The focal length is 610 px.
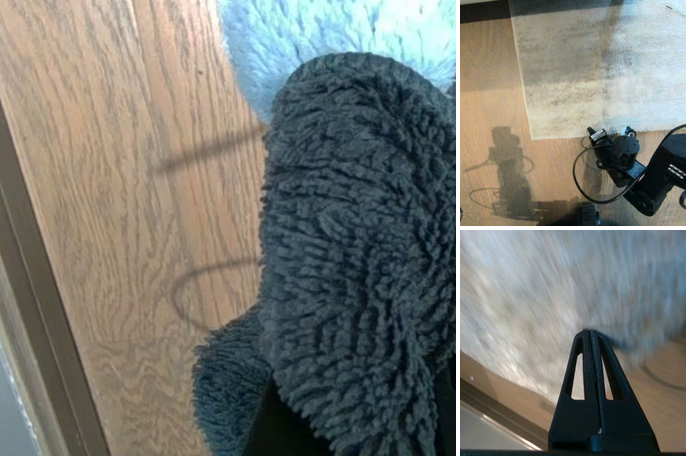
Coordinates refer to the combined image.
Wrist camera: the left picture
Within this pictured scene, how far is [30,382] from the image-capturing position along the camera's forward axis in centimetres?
52.8

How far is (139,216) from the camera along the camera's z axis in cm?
52.5

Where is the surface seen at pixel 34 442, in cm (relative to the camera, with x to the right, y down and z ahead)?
(-15.8, 18.0, 54.1)

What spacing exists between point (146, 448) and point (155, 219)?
9.79 inches

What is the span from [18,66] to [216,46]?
14.9 centimetres

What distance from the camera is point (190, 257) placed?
53.4 cm

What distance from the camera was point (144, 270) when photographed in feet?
1.788

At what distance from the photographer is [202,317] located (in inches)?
21.91

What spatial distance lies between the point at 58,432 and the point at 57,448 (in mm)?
16

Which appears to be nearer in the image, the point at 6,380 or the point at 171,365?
the point at 6,380

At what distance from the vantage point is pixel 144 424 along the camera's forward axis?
2.014ft

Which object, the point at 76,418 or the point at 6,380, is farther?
the point at 76,418

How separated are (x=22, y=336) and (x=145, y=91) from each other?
0.712 feet

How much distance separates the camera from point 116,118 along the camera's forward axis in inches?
19.43

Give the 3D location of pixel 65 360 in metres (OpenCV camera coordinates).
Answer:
(-0.140, 0.119, 0.571)

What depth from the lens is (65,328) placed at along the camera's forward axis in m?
0.574

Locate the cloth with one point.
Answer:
[366, 220]
